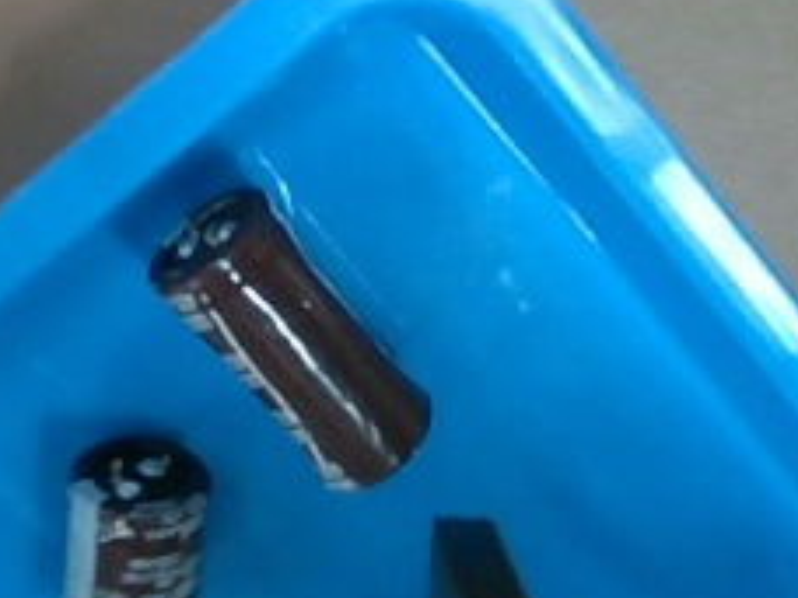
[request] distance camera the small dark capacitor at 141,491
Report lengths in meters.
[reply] 0.284 meters.
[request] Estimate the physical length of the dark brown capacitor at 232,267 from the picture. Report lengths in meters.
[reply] around 0.067 meters
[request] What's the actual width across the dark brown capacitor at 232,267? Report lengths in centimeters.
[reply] Best guess: 2.4 centimeters.
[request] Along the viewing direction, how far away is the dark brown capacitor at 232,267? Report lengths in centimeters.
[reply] Around 26.1 centimeters.
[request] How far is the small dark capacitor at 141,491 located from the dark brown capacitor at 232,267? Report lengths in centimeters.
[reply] About 5.8 centimeters apart.
